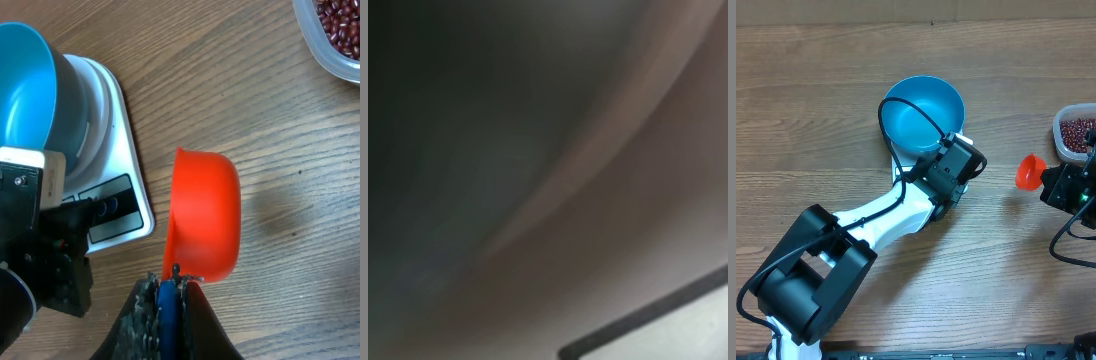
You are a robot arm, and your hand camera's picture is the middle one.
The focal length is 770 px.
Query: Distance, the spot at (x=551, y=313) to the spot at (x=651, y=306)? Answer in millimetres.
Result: ~13 mm.
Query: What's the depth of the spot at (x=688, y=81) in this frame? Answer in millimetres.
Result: ~98 mm.
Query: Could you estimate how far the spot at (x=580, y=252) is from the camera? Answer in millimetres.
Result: ~102 mm.
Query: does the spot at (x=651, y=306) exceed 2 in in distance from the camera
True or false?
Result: True.
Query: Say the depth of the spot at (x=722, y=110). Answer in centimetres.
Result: ~9.6 cm.
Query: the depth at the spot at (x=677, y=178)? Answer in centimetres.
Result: ~9.8 cm.
